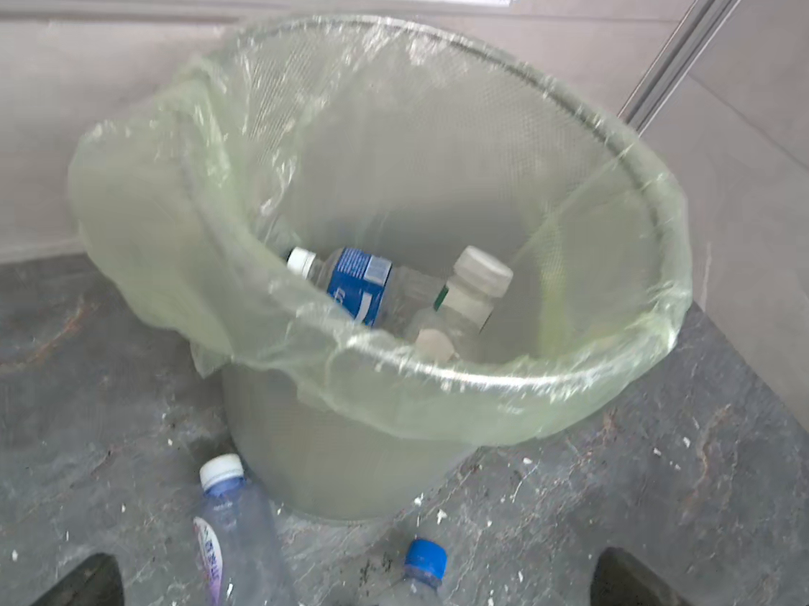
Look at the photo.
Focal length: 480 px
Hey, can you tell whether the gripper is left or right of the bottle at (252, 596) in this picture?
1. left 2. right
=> 2
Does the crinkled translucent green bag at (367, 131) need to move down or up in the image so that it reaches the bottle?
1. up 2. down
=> 2
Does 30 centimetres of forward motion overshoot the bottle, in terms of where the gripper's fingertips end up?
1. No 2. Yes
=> 2
